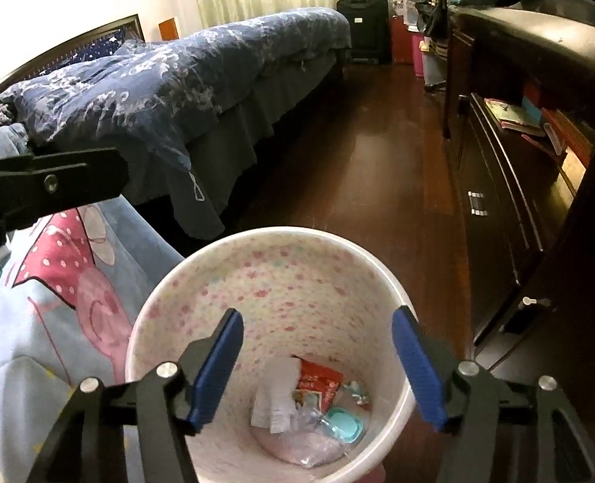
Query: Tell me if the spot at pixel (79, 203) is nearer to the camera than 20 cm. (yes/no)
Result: yes
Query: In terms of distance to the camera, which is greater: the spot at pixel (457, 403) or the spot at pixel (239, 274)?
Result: the spot at pixel (239, 274)
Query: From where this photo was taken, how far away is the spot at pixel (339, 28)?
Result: roughly 130.7 cm
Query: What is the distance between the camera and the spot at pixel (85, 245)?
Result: roughly 24.3 cm
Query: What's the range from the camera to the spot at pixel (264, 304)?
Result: roughly 32.1 cm
